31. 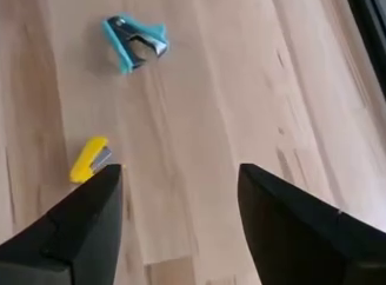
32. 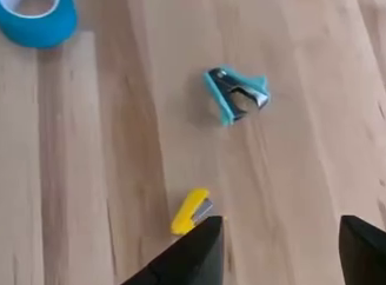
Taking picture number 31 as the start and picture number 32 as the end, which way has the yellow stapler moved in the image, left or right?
Right

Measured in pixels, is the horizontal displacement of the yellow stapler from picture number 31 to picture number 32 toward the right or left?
Right

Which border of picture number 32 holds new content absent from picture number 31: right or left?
Left

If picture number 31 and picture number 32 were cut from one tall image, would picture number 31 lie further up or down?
Down

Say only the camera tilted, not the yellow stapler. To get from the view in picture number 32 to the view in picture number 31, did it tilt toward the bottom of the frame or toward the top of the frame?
Toward the bottom of the frame

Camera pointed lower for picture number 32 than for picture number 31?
No

